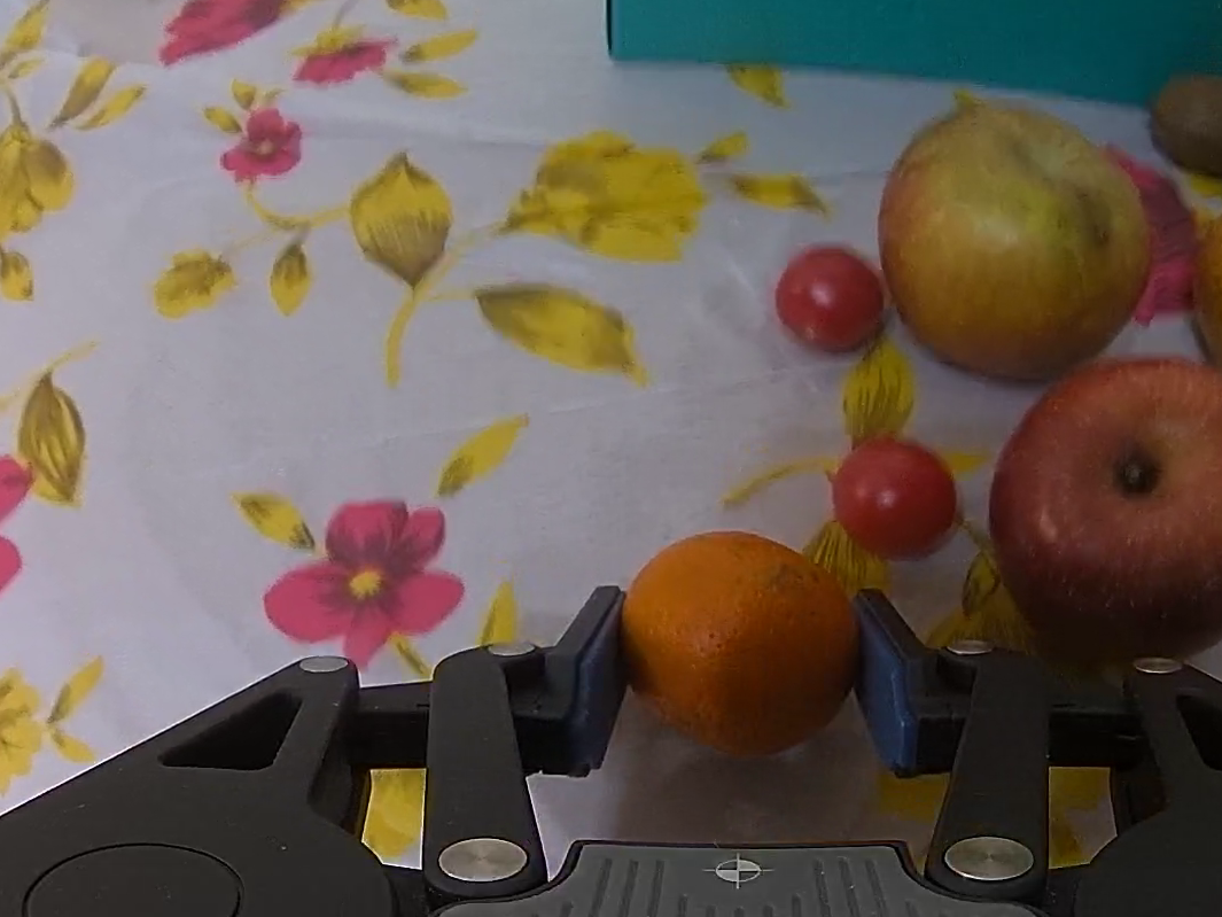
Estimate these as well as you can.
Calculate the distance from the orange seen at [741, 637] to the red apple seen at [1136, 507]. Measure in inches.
Approximately 3.2 inches
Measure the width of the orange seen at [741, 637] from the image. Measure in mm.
Approximately 36 millimeters
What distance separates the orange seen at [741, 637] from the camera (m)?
Approximately 0.116 meters
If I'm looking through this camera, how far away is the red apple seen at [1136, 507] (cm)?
Approximately 14.8 centimeters
